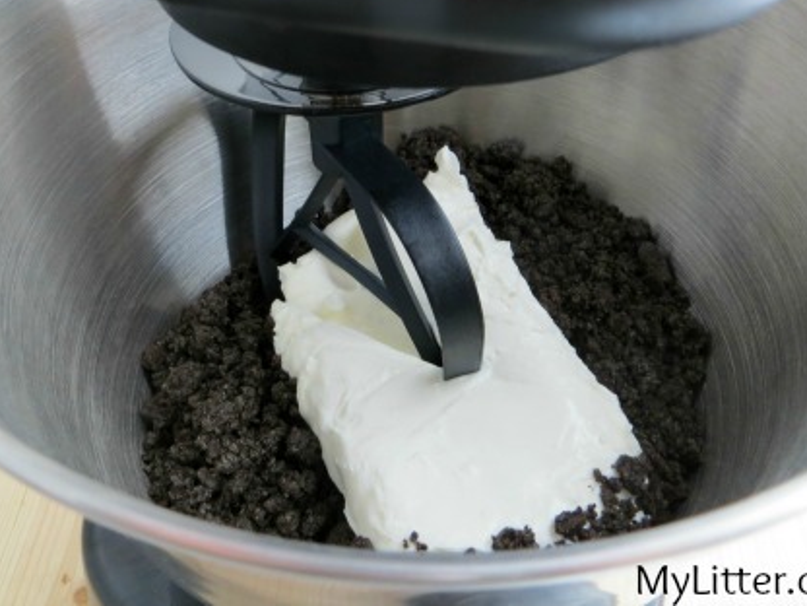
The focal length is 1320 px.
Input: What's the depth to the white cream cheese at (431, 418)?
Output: 33.1 centimetres.
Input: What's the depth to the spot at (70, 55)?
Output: 35.9 centimetres.
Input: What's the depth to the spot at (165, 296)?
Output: 39.4 centimetres.
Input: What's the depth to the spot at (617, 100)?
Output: 40.0 centimetres.
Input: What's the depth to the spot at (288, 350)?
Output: 36.5 centimetres.
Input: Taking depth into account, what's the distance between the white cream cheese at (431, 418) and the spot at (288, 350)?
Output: About 5.4 centimetres.
